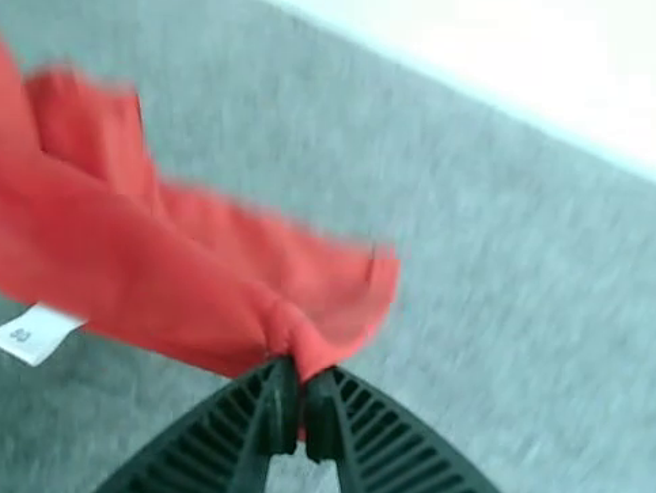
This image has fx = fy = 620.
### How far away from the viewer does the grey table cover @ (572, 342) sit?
382 mm

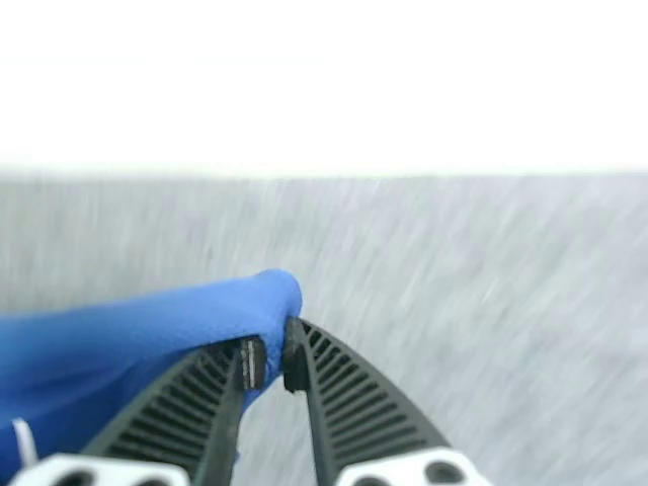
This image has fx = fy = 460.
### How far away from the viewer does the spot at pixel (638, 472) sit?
251 mm

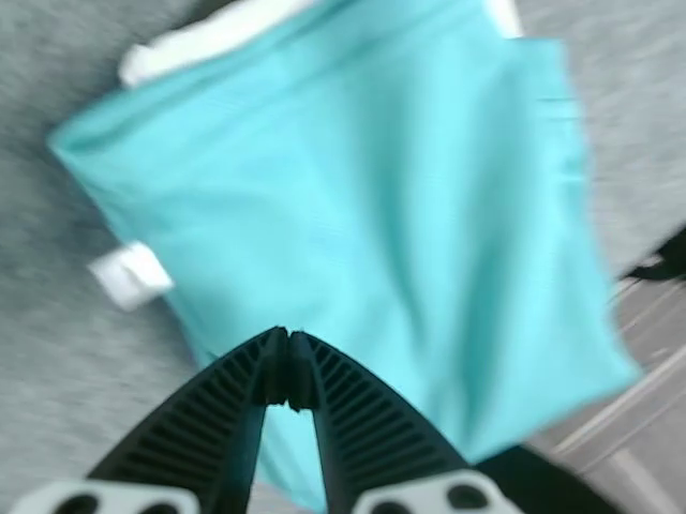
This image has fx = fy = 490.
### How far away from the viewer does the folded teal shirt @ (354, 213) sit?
209 mm

